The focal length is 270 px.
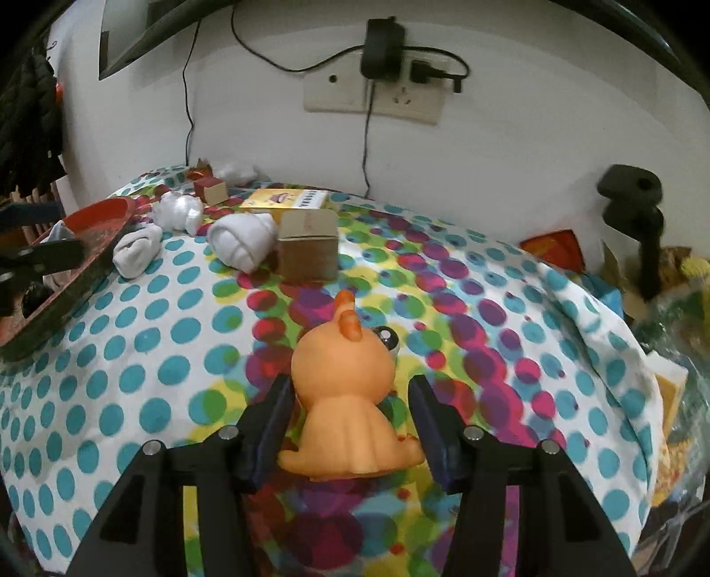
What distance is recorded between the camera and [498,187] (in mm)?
255

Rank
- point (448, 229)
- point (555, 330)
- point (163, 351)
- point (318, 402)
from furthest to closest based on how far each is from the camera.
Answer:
point (448, 229) → point (555, 330) → point (163, 351) → point (318, 402)

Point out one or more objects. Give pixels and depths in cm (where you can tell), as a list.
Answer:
- small red box (211,189): 30.4 cm
- black stand (635,209)
- orange toy duck (337,364): 9.2 cm
- brown box (309,249): 18.9 cm
- wall socket (373,93): 23.6 cm
- yellow box (289,200): 25.7 cm

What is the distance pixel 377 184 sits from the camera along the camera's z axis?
319 mm

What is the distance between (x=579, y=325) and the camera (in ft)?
0.53

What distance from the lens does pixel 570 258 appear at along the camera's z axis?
24.7cm

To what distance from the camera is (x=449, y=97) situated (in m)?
0.21

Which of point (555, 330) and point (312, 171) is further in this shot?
point (312, 171)

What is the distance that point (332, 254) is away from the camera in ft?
0.64

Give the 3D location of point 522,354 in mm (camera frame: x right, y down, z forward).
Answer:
(127, 35, 170)

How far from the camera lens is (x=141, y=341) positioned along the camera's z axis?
16.0cm

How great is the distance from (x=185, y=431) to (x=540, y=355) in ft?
0.80

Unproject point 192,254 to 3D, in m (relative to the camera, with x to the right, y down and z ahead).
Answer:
(-0.158, -0.052, 0.238)

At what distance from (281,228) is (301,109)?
0.726ft

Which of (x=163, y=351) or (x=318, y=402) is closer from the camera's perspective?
(x=318, y=402)

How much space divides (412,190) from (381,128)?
0.279 feet

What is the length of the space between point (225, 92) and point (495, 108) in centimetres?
38.3

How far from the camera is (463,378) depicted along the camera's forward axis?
0.16 meters
